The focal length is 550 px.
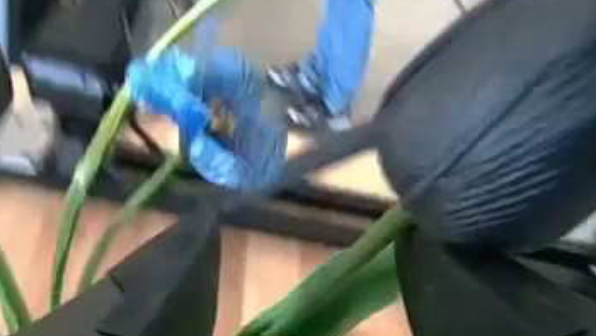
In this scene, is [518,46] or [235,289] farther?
[235,289]

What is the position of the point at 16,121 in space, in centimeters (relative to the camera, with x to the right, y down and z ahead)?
(-28.5, -4.6, 53.9)

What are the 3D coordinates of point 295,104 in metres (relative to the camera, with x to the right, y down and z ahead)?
(-0.015, -0.292, 2.541)

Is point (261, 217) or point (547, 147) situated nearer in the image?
point (547, 147)

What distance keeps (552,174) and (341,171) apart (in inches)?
22.45

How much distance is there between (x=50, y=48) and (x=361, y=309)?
40.2 cm

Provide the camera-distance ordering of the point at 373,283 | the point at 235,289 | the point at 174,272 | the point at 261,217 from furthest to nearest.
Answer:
the point at 261,217 > the point at 235,289 > the point at 373,283 > the point at 174,272

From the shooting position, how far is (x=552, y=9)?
0.275 feet

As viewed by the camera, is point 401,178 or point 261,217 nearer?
point 401,178

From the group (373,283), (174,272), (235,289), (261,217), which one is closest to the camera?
(174,272)

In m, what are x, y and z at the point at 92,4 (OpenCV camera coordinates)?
(-0.175, -0.140, 0.454)

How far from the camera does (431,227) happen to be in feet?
0.302

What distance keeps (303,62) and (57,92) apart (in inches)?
87.94

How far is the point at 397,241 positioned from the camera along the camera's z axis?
107 mm

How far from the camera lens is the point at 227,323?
46.8 centimetres

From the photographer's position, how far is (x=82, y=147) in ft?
1.654

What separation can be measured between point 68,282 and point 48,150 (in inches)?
5.50

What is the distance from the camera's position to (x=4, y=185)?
0.505 meters

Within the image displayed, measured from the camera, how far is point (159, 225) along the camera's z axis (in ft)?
1.726

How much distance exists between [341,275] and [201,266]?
3.9 centimetres

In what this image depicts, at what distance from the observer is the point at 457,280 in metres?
0.082

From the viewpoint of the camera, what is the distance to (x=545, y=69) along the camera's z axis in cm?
8.2

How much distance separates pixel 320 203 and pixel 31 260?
0.291m
